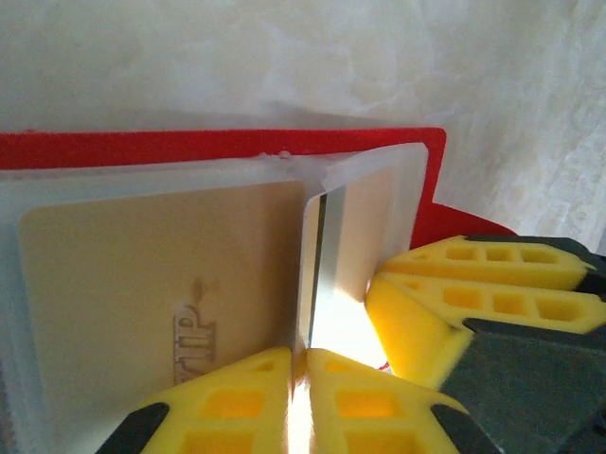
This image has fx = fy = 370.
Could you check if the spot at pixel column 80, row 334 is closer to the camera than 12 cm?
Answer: Yes
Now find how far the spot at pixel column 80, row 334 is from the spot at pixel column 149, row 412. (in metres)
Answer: 0.017 m
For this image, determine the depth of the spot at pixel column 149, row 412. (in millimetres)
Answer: 61 mm
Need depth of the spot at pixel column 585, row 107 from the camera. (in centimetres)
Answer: 25.5 cm
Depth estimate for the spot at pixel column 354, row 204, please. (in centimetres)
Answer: 10.0 cm
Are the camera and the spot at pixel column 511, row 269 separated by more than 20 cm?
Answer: No
